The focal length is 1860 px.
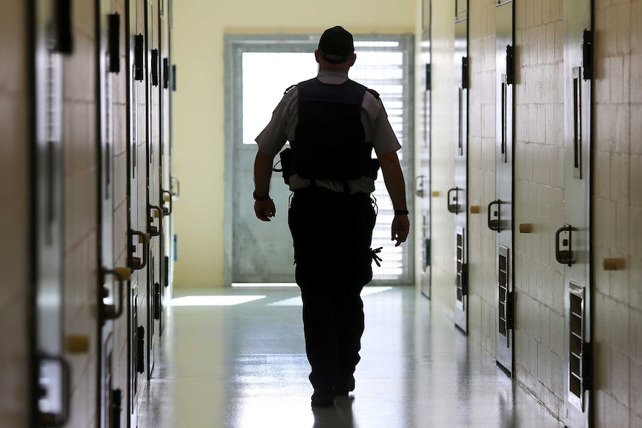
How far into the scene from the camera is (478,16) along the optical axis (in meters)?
10.3

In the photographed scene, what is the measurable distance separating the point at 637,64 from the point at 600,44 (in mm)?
703

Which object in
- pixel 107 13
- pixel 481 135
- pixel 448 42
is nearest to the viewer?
pixel 107 13

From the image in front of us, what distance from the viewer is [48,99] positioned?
11.0 feet

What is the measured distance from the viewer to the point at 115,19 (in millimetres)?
5422

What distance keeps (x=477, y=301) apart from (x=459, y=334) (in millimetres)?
520

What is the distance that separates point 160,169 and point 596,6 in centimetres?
435

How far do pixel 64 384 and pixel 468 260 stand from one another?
7.61 metres

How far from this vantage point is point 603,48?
629 cm

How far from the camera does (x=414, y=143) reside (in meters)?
14.9

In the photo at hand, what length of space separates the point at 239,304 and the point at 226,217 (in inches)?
68.1

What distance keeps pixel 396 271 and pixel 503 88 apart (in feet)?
19.8

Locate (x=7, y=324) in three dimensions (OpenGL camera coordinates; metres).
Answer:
(-0.46, -0.16, -2.74)

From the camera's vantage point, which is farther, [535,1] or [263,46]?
[263,46]

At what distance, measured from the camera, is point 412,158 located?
14.9 m

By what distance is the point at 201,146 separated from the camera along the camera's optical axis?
576 inches

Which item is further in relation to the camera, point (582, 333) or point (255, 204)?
point (255, 204)

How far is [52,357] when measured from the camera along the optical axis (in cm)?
335

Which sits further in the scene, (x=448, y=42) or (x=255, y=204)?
(x=448, y=42)

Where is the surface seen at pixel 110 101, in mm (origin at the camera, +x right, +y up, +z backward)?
(-607, 324, -5359)

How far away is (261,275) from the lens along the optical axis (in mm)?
15016

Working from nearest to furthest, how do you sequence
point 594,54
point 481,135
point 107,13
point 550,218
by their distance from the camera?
point 107,13
point 594,54
point 550,218
point 481,135

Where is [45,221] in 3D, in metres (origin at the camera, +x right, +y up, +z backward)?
(-0.49, -0.01, -3.34)
